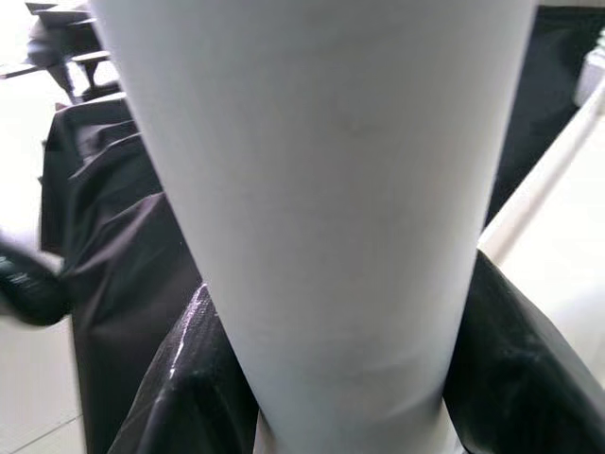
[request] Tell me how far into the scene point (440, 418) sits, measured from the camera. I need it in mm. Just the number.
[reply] 67
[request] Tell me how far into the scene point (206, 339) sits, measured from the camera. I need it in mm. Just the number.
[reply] 61
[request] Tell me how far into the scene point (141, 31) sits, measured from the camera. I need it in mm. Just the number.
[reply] 43
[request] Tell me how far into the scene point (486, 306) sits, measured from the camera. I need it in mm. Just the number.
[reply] 61
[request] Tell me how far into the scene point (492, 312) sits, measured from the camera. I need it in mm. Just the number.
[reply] 60
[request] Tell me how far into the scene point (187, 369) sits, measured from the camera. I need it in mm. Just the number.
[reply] 57
